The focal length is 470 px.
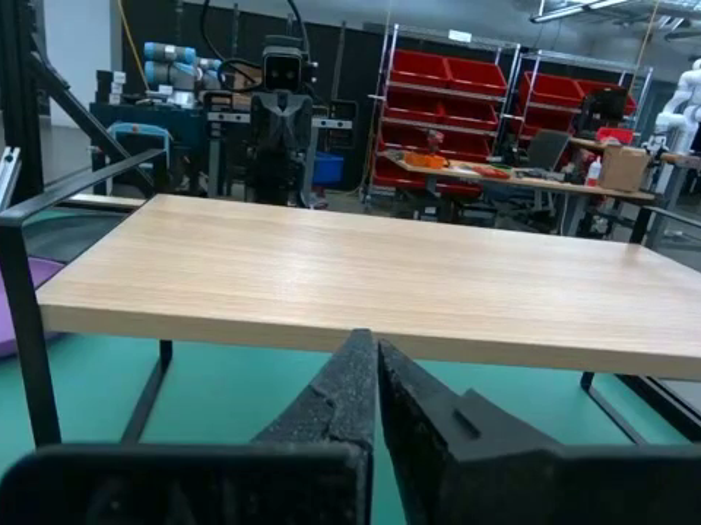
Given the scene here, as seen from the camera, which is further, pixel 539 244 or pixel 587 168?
pixel 587 168

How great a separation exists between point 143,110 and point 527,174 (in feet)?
7.88

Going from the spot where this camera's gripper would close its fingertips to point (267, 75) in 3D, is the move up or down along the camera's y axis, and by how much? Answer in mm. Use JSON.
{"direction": "up", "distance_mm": 252}

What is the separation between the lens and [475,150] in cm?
396.0

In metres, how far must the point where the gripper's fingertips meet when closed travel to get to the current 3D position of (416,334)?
0.09

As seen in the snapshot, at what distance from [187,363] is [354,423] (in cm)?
37.4

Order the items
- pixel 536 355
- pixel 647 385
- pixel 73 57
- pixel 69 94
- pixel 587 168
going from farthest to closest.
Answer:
1. pixel 73 57
2. pixel 587 168
3. pixel 69 94
4. pixel 647 385
5. pixel 536 355

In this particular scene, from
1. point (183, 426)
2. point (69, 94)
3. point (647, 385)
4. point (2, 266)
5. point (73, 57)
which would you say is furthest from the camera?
point (73, 57)

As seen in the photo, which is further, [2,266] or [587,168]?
[587,168]

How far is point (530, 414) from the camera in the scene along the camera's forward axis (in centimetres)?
41.5

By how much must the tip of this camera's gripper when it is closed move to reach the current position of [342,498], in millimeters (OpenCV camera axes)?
(-4, -1, -73)

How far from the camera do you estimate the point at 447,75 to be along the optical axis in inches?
147.54

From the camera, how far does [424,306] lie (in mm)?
218

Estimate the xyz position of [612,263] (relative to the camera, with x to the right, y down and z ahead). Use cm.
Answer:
(18.2, 0.1, 33.8)

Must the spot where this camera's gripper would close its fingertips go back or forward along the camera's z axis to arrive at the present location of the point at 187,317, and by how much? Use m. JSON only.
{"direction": "forward", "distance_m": 0.070}

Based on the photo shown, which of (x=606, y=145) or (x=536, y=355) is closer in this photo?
(x=536, y=355)

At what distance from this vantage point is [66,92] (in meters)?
0.61

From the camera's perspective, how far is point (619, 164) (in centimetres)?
299.2

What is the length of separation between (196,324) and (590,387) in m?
0.42

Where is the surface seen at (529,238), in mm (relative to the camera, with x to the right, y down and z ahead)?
(140, -19, 380)

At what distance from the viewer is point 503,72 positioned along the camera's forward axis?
4046 mm

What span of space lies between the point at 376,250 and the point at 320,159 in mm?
3473

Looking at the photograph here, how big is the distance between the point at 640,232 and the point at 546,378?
0.17 m

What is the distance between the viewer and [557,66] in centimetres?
421.3

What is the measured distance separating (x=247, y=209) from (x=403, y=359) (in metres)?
0.28

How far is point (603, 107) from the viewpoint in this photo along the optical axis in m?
3.75

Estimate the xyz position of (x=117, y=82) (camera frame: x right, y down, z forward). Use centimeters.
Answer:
(-122.0, -94.4, 238.5)
